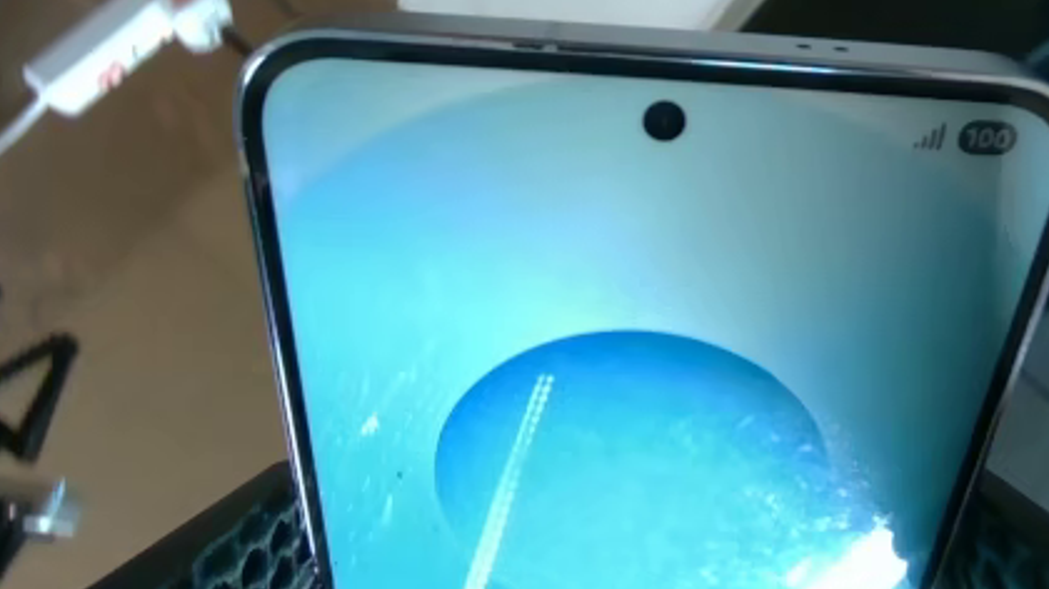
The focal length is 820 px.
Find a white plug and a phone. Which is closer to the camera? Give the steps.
White plug: at (171, 6), depth ≈ 61.6 cm
Phone: at (658, 255), depth ≈ 7.2 cm
Depths: 7.2 < 61.6
Closer to the camera: phone
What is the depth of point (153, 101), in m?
0.778
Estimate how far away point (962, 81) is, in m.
0.063
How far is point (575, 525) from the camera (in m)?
0.087
